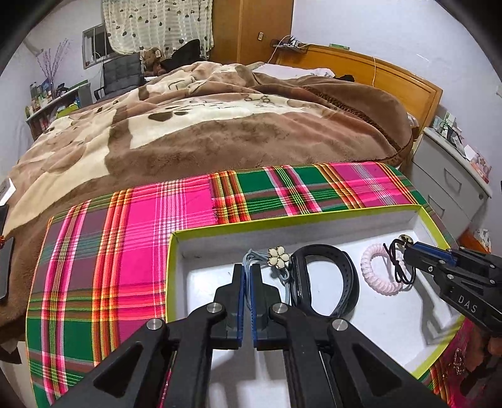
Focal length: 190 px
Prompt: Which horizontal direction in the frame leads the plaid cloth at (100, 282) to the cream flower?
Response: Right

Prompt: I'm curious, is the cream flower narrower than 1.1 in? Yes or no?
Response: Yes

